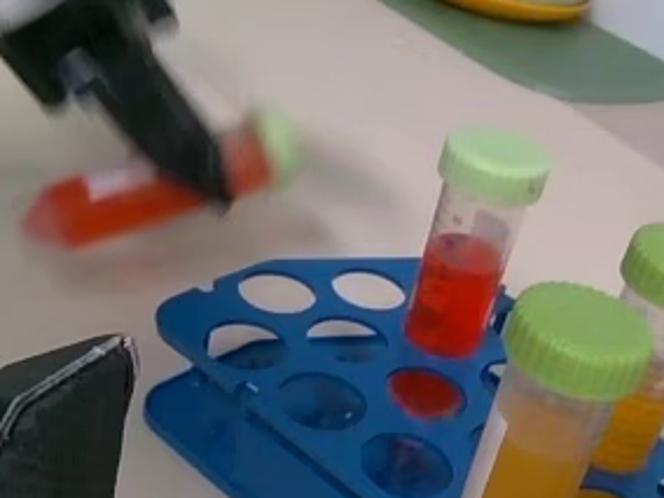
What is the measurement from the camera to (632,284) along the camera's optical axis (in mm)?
260

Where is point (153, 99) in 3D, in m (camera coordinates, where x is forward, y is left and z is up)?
(0.339, 0.064, 0.053)

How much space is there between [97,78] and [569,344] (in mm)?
204

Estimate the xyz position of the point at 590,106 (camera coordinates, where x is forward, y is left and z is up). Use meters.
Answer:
(0.701, -0.196, 0.108)

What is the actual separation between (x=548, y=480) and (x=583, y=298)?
0.046 metres

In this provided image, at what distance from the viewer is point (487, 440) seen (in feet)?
0.752

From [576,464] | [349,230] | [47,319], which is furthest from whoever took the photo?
[349,230]

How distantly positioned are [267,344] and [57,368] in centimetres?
24.9

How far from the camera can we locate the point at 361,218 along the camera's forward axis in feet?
1.558

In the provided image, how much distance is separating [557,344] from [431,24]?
62.8 cm

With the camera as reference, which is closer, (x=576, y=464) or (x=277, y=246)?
(x=576, y=464)

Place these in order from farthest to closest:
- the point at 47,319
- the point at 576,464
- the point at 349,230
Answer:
the point at 349,230 > the point at 47,319 > the point at 576,464

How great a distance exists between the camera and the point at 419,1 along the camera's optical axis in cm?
85.1

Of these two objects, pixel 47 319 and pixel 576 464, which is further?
pixel 47 319

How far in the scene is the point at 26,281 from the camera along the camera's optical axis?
1.253 feet

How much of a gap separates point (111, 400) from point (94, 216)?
276 millimetres

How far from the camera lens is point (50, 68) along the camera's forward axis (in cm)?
33.9

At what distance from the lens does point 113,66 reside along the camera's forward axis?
333 millimetres

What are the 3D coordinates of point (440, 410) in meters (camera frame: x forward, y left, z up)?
(0.303, -0.036, -0.054)

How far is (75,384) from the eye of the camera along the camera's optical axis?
83 millimetres

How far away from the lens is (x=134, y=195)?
35.9 cm

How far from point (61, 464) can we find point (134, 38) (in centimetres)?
27.5
